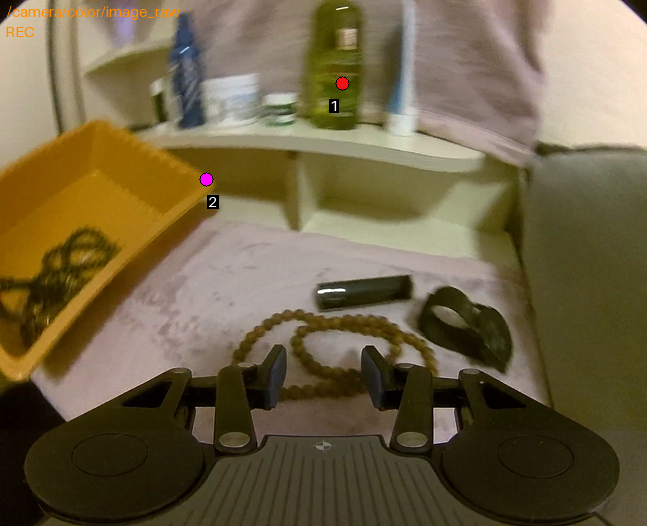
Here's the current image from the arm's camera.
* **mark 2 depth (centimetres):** 29
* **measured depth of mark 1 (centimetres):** 23
